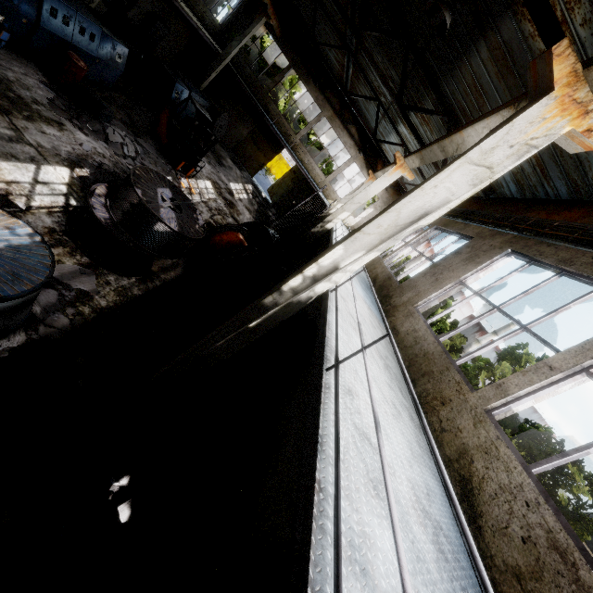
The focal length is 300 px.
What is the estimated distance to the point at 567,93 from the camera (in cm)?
327

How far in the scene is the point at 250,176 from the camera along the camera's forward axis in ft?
83.7

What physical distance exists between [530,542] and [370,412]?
6.09ft

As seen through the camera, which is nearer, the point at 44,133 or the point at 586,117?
the point at 586,117

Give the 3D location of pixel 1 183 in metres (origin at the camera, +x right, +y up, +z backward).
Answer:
(-5.73, 2.19, -5.76)

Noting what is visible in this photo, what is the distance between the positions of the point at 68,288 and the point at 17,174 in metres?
2.85

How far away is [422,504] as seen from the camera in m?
2.77

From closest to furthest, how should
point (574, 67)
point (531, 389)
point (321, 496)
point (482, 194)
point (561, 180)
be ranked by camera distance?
point (321, 496) < point (574, 67) < point (531, 389) < point (561, 180) < point (482, 194)

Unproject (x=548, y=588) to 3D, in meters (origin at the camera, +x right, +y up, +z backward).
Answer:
(2.12, -2.46, -2.50)

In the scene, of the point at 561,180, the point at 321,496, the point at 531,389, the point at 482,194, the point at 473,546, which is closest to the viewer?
the point at 473,546

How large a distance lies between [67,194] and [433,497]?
9.11m

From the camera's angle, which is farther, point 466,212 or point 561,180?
point 466,212

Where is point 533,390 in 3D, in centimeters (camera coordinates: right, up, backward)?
(324, -129, -406)

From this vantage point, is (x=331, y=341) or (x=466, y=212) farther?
(x=466, y=212)

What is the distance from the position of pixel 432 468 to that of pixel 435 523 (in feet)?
3.68

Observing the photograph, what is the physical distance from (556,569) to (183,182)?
48.3 feet

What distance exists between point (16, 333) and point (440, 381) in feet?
22.2

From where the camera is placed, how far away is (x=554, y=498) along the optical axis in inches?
576

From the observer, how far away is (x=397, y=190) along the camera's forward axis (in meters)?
24.2

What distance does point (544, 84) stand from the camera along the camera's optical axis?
3.40 meters

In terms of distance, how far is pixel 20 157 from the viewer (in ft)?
21.4

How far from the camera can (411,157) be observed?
1048 centimetres

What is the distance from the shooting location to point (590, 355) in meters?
3.88
